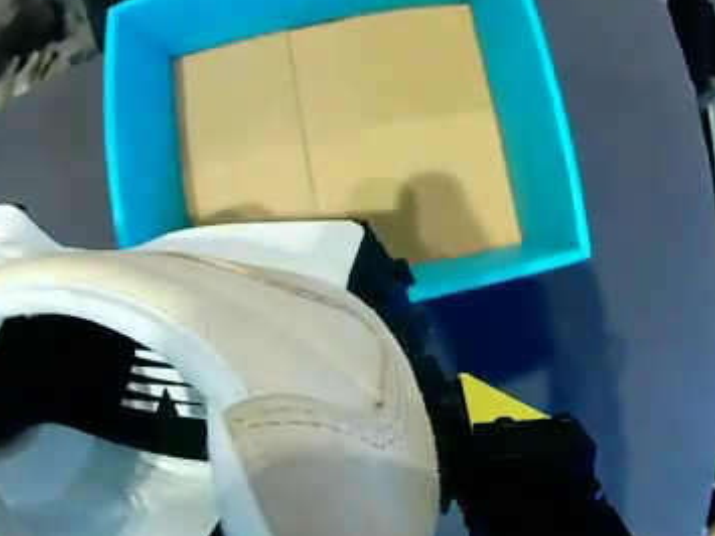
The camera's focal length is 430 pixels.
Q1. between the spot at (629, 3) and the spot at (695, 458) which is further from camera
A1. the spot at (695, 458)

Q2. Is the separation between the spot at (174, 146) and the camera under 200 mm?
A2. no

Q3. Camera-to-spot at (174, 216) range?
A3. 408 mm

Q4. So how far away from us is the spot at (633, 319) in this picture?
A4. 447 mm

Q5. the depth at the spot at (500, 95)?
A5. 396 mm

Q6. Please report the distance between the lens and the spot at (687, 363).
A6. 452 mm

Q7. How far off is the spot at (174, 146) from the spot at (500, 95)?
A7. 357 mm

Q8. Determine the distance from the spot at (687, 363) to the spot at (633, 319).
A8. 137 mm

